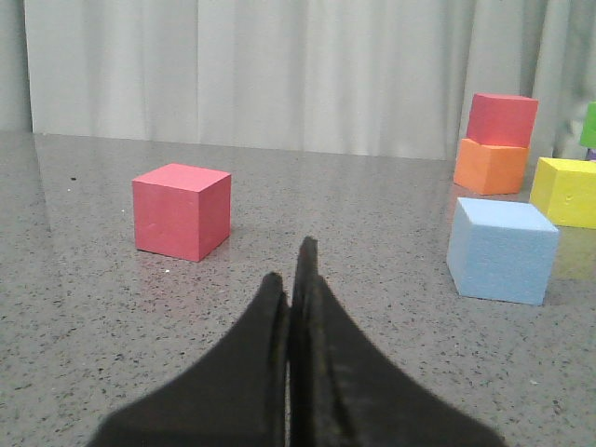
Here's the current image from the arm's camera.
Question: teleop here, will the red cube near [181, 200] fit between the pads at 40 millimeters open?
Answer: No

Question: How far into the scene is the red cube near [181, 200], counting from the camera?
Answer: ~35.7 centimeters

